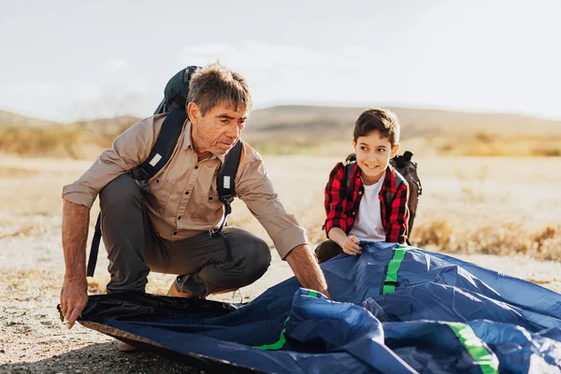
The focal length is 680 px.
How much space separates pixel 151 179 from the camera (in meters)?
3.89

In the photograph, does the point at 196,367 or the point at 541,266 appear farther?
the point at 541,266

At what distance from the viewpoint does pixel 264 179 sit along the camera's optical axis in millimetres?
3928

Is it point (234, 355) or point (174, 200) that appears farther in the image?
point (174, 200)

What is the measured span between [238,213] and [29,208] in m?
3.29

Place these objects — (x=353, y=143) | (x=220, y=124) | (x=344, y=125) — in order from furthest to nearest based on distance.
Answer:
(x=344, y=125)
(x=353, y=143)
(x=220, y=124)

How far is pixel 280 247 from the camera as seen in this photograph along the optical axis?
377 cm

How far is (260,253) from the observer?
4195 millimetres

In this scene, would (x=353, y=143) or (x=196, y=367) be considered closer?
(x=196, y=367)

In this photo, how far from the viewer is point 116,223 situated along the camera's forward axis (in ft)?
12.3

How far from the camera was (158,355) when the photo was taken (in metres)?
3.58

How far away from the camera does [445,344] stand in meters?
2.86

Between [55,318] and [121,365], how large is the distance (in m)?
1.24

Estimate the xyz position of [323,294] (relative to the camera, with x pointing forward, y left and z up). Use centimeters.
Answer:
(349, -22, -55)

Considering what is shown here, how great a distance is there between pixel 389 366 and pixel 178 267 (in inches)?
76.3

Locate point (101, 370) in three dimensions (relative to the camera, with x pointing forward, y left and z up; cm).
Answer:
(343, 90, -92)

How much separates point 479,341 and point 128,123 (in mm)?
23714

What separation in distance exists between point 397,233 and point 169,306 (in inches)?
63.4

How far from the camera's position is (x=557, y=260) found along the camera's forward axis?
6.80 meters

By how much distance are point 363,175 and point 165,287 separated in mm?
1945

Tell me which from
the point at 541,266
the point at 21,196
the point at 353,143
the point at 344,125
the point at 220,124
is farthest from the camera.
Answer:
the point at 344,125

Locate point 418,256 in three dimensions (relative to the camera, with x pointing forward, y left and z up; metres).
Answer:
(4.05, -0.82, -0.41)

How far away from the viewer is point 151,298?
11.9 ft
